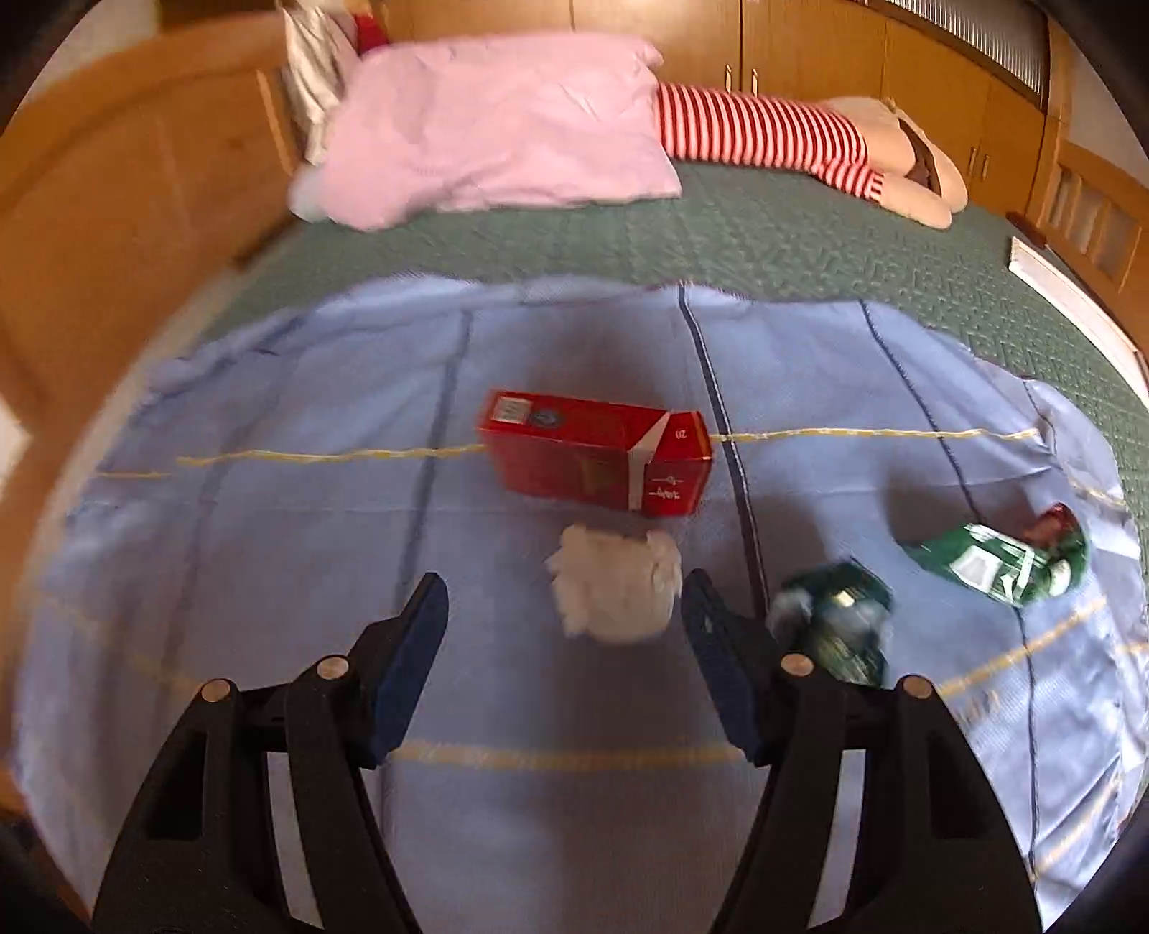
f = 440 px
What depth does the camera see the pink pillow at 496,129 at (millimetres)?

The pink pillow at 496,129 sits 445 millimetres from the camera.

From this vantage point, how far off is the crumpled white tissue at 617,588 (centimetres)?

The range from the camera to the crumpled white tissue at 617,588 is 18.6 centimetres.

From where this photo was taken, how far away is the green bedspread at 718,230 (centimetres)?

Measured from the camera, the green bedspread at 718,230 is 40.9 centimetres away.

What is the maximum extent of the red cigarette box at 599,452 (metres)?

The longest side of the red cigarette box at 599,452 is approximately 0.096 metres.

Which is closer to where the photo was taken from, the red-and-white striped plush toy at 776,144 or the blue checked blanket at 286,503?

From the camera's viewpoint, the closer of the red-and-white striped plush toy at 776,144 and the blue checked blanket at 286,503 is the blue checked blanket.

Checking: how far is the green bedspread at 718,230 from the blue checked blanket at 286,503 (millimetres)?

As the crow flies, the green bedspread at 718,230 to the blue checked blanket at 286,503 is 468 millimetres.

